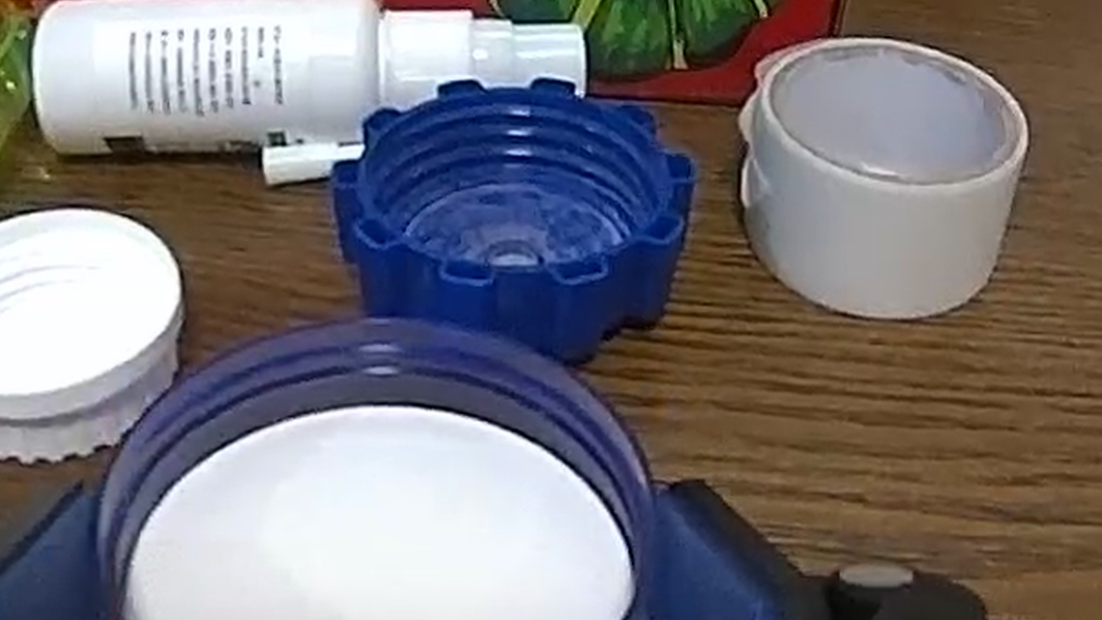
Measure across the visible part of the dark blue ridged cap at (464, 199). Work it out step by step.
Physical size ≈ 5.4 cm
Edge pixels: (335, 168), (680, 251)
Apparent size = √((680 − 335)² + (251 − 168)²) = 355 px
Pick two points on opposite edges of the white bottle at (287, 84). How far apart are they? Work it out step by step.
Physical size ≈ 9.7 cm
Edge pixels: (35, 92), (585, 76)
Apparent size = √((585 − 35)² + (92 − 76)²) = 550 px
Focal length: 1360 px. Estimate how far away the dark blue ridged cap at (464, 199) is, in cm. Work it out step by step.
Distance from the camera = focal length × physical size / apparent size = 1360 × 5.4 / 355 = 20.7 cm
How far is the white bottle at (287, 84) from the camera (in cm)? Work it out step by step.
Distance from the camera = focal length × physical size / apparent size = 1360 × 9.7 / 550 = 24.0 cm
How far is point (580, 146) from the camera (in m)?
0.213
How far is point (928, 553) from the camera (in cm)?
16.6
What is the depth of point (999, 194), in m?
0.194
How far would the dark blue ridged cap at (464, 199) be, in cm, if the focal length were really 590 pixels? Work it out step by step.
Distance from the camera = focal length × physical size / apparent size = 590 × 5.4 / 355 = 9.0 cm
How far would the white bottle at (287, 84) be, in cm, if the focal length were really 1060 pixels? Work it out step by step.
Distance from the camera = focal length × physical size / apparent size = 1060 × 9.7 / 550 = 18.7 cm
